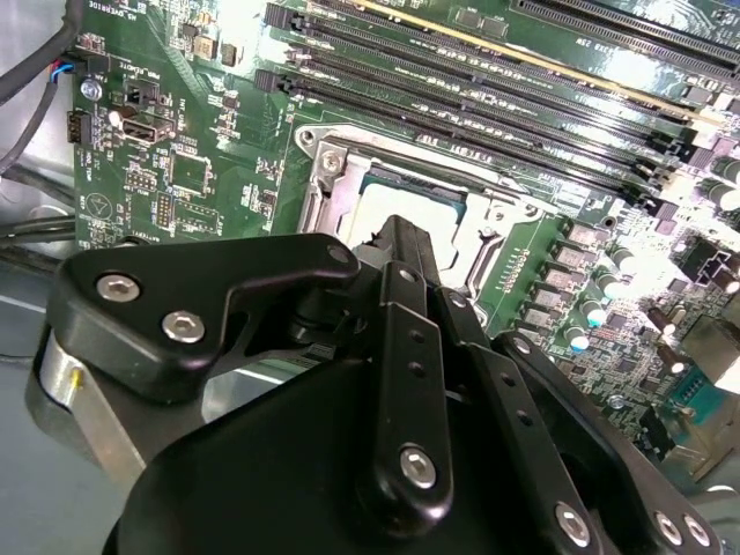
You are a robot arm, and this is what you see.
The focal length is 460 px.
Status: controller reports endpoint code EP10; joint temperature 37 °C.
Find the distance between the cpu @ (407,200) and the camera.
0.18 m.
Estimate the distance that separates point (402,125) and point (607,156).
0.08 m.
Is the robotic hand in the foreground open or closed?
Partly closed, with fingers curled
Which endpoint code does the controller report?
EP10
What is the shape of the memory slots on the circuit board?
The memory slots are long, narrow and straight.
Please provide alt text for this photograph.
A black robotic hand reaches over a green computer motherboard with an exposed processor.
Give me the range from the camera to point (546,531).
0.06 m.
What depth does the camera see point (515,149) at?
0.18 m.
